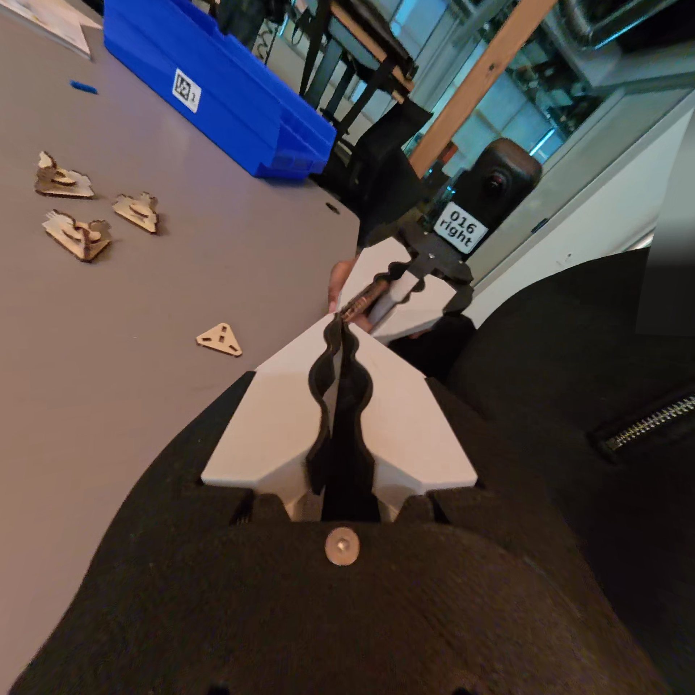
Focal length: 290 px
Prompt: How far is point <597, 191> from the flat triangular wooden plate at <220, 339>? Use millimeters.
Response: 3232

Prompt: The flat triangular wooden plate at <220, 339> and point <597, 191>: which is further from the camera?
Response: point <597, 191>

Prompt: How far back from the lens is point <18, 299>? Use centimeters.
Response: 14

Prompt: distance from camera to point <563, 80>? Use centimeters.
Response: 401

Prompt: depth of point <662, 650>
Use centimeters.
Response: 12

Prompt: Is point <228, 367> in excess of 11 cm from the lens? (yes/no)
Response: Yes.

